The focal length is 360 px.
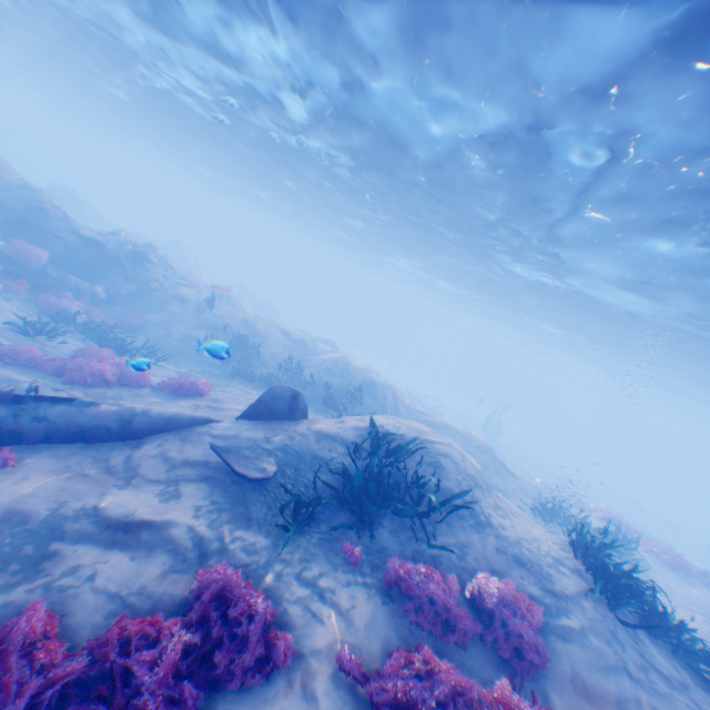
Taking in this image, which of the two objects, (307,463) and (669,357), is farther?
(669,357)

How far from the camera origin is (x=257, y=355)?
18.4 m

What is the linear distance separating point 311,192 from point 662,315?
2477 cm

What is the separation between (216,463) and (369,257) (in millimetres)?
39655

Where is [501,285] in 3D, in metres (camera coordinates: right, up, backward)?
(11.90, 5.62, -28.75)

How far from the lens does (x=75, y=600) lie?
4293 mm

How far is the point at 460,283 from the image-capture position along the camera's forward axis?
34594 mm

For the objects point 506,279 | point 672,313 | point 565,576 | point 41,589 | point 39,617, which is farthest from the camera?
point 506,279

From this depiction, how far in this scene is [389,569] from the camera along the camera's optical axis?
5.58m

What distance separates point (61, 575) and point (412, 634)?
4767 millimetres

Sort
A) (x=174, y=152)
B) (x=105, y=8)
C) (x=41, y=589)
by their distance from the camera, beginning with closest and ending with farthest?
(x=41, y=589)
(x=105, y=8)
(x=174, y=152)

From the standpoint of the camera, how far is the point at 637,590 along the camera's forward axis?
6.89 meters

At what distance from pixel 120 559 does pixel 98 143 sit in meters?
74.9

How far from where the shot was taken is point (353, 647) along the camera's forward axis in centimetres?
459

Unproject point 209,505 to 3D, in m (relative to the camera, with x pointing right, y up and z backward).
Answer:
(-2.46, -2.54, -6.00)

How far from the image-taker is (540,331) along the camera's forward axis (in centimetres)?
3888

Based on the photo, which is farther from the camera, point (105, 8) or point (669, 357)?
point (669, 357)

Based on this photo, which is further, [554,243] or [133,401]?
[554,243]

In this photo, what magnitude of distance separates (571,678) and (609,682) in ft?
2.09

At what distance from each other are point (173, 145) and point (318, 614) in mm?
41997

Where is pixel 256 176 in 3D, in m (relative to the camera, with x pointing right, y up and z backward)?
(-8.69, 15.77, -31.44)

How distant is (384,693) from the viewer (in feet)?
12.8

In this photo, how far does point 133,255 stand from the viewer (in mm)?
18734
